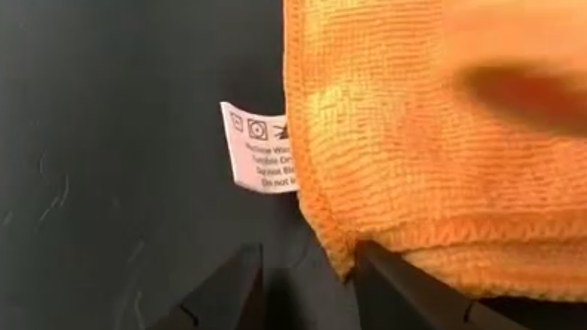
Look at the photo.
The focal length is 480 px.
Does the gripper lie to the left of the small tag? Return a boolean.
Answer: false
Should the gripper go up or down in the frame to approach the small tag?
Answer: up
